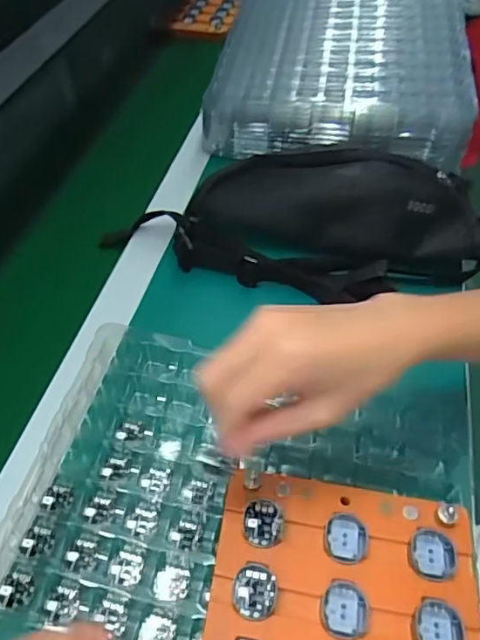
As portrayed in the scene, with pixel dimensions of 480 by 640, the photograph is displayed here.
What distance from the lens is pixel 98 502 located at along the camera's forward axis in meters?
0.37

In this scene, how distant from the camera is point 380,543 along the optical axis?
332 millimetres

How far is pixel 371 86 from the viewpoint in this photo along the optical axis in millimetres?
635

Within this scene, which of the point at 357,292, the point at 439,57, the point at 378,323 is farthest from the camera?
the point at 439,57

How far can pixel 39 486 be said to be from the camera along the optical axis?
37.1 cm

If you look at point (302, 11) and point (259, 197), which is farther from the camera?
point (302, 11)

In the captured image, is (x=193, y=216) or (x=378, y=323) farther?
(x=193, y=216)

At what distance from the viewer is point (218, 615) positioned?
30.2 cm

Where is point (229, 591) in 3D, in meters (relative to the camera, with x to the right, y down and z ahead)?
(-0.007, 0.157, 0.309)

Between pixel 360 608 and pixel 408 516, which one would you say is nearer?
pixel 360 608

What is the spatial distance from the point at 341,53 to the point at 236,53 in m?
0.13

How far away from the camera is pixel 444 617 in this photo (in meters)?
0.31

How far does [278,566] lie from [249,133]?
0.48 meters

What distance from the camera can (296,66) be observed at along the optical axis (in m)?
0.67

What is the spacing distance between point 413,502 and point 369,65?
0.53 m

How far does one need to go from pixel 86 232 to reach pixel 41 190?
192 millimetres

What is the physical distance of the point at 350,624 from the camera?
0.988 feet

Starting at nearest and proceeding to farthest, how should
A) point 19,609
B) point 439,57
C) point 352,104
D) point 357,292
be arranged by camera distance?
point 19,609 < point 357,292 < point 352,104 < point 439,57

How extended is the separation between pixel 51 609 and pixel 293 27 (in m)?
0.71

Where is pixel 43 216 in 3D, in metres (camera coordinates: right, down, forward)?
(-0.552, -0.291, 1.450)

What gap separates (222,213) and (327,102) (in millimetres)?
207

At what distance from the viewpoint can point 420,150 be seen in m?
0.62

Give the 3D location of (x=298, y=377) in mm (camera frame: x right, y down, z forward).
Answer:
(28, 29, 270)
